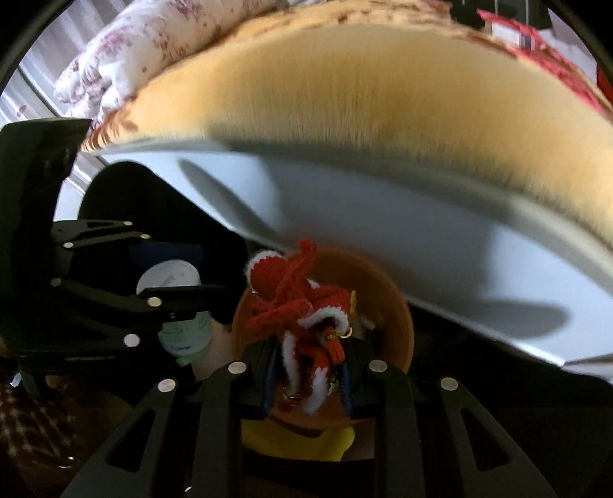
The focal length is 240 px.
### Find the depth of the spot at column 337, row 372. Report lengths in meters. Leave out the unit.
0.087

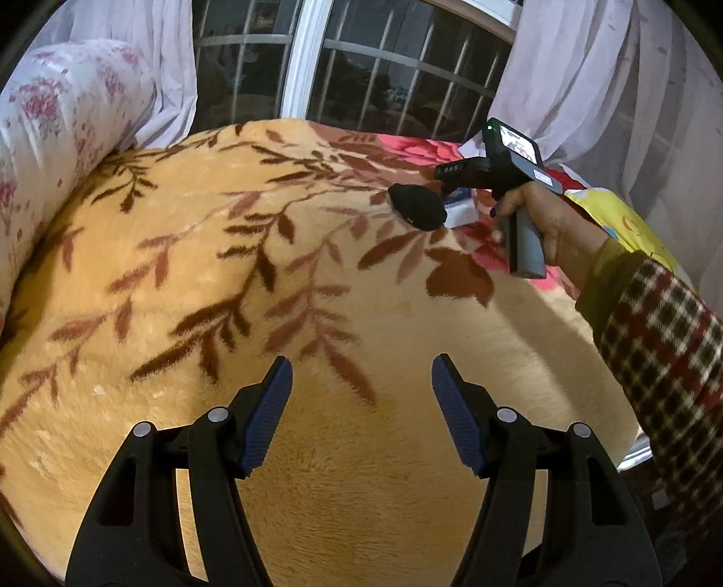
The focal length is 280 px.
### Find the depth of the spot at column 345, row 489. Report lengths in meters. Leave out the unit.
0.114

